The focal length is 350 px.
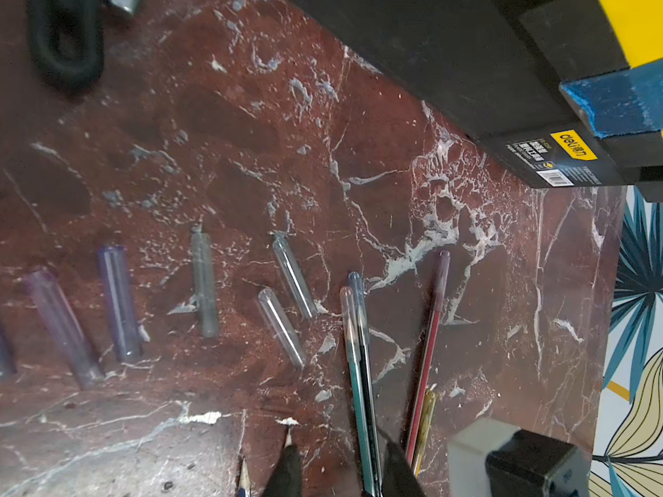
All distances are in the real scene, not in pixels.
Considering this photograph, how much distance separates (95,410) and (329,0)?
0.705ft

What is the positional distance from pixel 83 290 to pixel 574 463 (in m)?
0.208

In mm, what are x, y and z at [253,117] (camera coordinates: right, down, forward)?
(-41, -65, 192)

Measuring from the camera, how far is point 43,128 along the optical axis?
0.141m

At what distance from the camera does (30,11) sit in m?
0.128

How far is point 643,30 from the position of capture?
140 millimetres

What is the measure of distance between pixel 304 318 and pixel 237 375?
0.049 m

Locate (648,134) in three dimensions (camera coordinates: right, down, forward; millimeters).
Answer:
(189, -63, 206)

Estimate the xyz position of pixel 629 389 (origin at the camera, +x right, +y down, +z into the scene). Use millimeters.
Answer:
(531, 236, 608)

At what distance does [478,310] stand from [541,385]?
0.193m

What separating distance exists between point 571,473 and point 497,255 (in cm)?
24.9

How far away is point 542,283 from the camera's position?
422mm

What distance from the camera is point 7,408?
0.137m

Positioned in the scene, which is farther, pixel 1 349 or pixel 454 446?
pixel 454 446

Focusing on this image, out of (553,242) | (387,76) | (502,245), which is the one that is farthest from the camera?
(553,242)

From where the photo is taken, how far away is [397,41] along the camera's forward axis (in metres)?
0.202

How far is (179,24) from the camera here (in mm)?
168

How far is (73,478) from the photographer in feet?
0.493

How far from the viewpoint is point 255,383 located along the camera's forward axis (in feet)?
0.655

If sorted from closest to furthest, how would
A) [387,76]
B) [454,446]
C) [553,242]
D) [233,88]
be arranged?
[454,446], [233,88], [387,76], [553,242]

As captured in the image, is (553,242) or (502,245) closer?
(502,245)

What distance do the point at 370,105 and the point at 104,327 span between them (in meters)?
0.196

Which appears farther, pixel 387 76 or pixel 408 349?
pixel 408 349
